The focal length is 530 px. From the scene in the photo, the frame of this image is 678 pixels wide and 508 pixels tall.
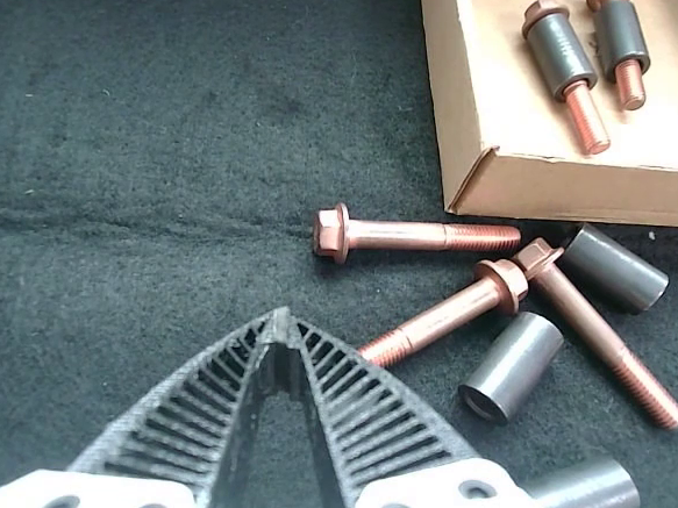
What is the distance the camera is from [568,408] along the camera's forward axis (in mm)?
169

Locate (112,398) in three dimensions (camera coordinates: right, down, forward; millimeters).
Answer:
(-64, 40, 149)

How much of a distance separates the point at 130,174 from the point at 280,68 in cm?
7.3

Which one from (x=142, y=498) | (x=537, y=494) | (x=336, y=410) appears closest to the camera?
(x=142, y=498)

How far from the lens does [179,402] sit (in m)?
0.094

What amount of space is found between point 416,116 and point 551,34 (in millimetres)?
64

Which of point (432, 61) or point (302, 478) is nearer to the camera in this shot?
point (302, 478)

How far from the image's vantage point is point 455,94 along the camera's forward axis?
0.183 m

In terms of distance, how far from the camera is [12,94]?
0.603ft

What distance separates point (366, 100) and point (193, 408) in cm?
14.9

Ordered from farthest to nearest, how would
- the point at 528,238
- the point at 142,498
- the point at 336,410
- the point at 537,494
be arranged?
the point at 528,238, the point at 537,494, the point at 336,410, the point at 142,498

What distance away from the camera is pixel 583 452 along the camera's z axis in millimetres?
164

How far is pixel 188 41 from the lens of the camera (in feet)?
0.677

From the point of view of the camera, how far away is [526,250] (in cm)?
17.7

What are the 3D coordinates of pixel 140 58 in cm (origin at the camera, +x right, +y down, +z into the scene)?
(-7.5, -7.4, 19.9)

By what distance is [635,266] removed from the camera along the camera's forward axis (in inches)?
6.73

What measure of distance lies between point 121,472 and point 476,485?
2.05 inches

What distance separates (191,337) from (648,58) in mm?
205

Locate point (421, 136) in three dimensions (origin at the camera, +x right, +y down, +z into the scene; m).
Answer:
(0.032, -0.045, 0.204)

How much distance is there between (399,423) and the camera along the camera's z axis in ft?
0.300

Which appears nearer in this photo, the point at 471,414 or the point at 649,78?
the point at 471,414

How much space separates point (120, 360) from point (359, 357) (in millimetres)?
82

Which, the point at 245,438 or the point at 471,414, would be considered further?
the point at 471,414
